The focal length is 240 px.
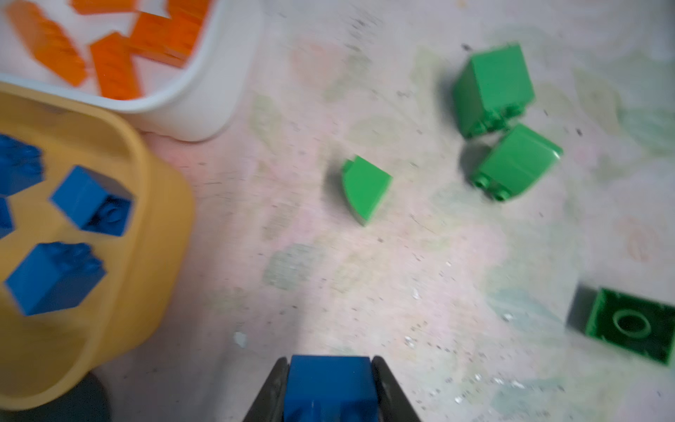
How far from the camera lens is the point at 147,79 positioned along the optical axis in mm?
210

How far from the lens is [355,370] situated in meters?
0.08

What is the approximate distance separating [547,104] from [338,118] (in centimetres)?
15.9

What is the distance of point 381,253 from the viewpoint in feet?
0.58

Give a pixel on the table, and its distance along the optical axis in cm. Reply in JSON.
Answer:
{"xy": [328, 285], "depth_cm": 17.8}

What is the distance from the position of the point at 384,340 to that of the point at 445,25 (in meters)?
0.24

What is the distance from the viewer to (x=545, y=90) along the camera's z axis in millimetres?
181

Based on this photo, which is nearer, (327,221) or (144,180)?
(144,180)

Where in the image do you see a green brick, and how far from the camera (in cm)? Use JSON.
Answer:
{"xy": [493, 80], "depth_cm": 15.2}

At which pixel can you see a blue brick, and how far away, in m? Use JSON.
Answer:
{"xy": [330, 395], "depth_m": 0.074}

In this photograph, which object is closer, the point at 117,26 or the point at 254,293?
the point at 254,293

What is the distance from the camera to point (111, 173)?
20.2cm

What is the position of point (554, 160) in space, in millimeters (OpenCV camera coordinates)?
(138, -39, 144)

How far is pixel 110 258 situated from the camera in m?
0.19

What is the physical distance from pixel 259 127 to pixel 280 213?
7.2 centimetres

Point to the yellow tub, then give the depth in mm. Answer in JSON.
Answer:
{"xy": [160, 226], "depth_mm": 151}

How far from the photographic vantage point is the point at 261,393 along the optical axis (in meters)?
0.07

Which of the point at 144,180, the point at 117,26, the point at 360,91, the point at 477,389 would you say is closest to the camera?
the point at 144,180

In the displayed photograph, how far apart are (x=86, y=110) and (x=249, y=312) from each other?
15.1cm

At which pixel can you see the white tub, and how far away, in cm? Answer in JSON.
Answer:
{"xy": [211, 109], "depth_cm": 16.9}

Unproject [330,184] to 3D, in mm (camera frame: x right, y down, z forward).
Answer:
(1, -32, 187)

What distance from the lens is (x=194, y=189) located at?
0.644 feet

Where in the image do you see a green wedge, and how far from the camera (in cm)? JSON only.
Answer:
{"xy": [365, 188], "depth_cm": 15.4}
